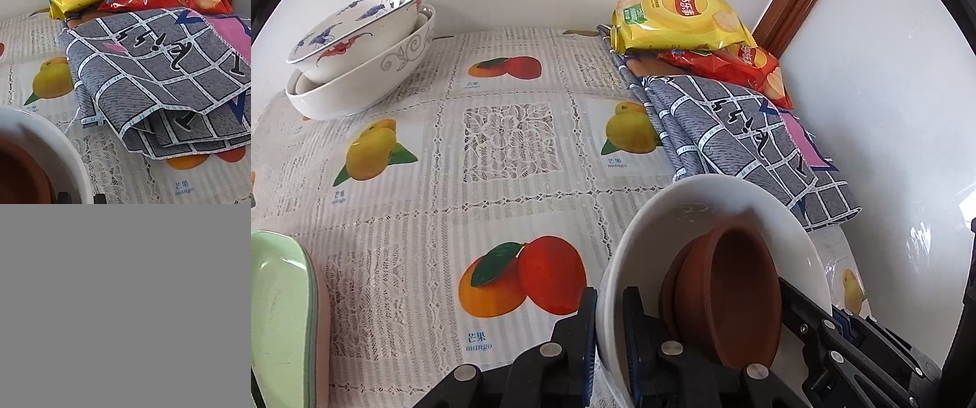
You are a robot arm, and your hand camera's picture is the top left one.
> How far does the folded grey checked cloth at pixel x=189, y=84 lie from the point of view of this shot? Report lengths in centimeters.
Somewhere near 22.2 cm.
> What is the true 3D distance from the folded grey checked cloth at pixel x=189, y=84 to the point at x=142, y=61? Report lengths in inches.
approx 2.0 in
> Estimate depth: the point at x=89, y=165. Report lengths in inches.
Maybe 7.8 in.
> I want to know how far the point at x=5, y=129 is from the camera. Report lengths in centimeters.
12.1 cm, roughly.
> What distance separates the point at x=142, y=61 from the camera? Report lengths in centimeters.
I'd say 23.8 cm.
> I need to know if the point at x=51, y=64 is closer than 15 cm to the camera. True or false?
False.
